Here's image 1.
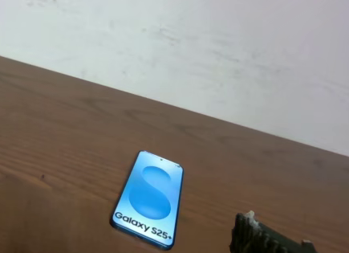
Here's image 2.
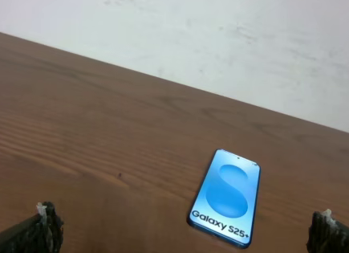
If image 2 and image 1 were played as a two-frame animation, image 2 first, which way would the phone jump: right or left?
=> Left.
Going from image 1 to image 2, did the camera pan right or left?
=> Left.
